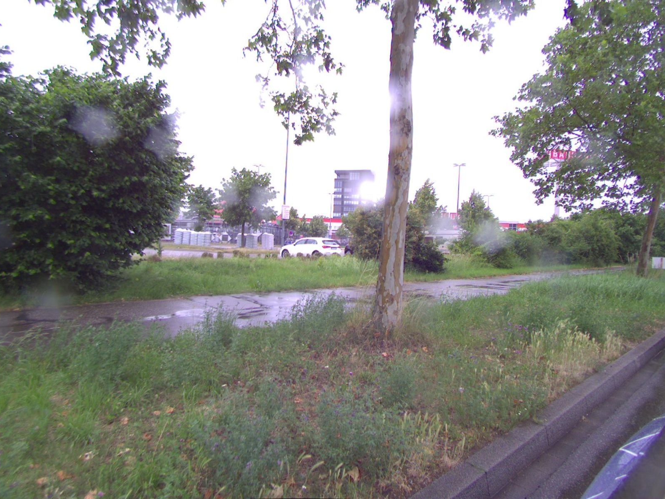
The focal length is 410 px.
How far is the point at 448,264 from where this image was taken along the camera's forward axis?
799 inches

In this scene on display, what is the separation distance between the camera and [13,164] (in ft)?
24.2

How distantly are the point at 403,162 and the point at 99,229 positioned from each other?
21.8ft

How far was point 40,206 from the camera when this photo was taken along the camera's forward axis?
7.59m

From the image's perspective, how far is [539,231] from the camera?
29.8 metres

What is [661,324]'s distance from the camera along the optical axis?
25.9 feet

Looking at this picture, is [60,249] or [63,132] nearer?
[63,132]

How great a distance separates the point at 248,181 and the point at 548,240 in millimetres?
23053

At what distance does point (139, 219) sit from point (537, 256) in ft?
87.1

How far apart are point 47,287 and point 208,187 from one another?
166 ft

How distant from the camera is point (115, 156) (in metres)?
7.95

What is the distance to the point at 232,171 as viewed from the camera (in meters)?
36.8

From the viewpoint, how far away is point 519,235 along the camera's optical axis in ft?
80.0

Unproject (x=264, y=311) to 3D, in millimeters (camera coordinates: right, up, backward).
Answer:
(-1333, -1172, -8025)

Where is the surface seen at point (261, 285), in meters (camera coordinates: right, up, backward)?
(-2.05, -1.00, -11.75)

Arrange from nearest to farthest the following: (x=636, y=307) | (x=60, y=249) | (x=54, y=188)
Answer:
(x=54, y=188) → (x=60, y=249) → (x=636, y=307)

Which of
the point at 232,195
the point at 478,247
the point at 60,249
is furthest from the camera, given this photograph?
the point at 232,195

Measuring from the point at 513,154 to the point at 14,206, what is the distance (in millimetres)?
15007

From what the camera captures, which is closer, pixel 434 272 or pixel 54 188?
pixel 54 188

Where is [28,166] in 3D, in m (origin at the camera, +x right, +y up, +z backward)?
(-5.92, 1.56, -7.59)

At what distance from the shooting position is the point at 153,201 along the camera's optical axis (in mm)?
9387

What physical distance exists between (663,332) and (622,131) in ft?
29.9

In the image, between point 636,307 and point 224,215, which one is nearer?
point 636,307
